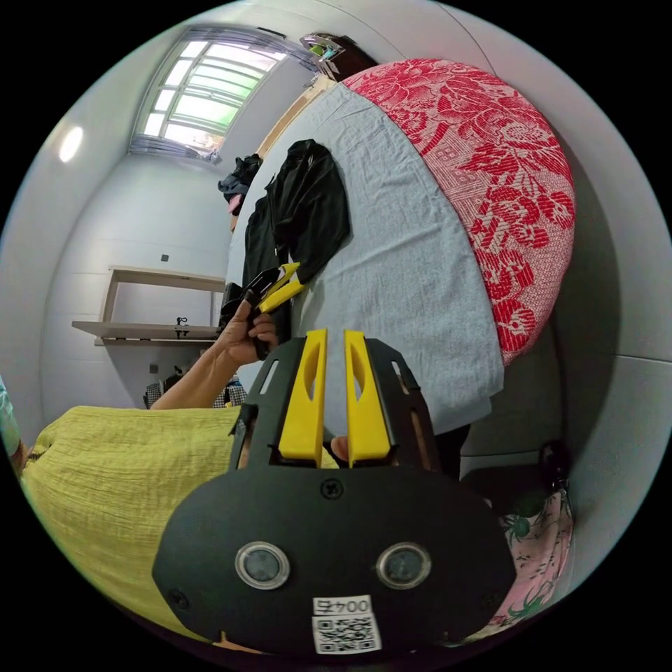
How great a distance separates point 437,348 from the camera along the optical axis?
0.35 metres

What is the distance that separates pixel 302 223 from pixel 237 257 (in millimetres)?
1019

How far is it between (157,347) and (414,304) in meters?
4.75

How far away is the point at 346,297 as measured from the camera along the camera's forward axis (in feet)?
1.71

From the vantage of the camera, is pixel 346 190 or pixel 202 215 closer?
pixel 346 190

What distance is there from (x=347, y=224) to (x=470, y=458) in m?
1.79

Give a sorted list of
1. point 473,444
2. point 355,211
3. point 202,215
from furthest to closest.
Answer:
1. point 202,215
2. point 473,444
3. point 355,211

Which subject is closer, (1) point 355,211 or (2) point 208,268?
(1) point 355,211

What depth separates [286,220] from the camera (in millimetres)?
658

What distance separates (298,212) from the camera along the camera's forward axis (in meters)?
0.62

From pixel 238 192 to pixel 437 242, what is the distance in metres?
3.93

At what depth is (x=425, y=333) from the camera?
1.193ft

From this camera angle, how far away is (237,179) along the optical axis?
8.699ft

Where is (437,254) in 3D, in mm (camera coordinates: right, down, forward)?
(210, -176, 342)

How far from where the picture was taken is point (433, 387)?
1.140ft

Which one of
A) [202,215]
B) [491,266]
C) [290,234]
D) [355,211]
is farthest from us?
[202,215]

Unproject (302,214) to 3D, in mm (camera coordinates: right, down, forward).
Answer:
(-112, -463, 625)

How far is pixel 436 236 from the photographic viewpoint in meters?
0.34

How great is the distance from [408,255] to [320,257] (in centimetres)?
29.7

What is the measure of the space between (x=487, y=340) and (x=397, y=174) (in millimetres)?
456

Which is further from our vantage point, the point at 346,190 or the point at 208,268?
the point at 208,268

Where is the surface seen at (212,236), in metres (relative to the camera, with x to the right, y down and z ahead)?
(-2.927, -2.523, 3.821)

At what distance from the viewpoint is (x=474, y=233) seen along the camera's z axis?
0.939 feet
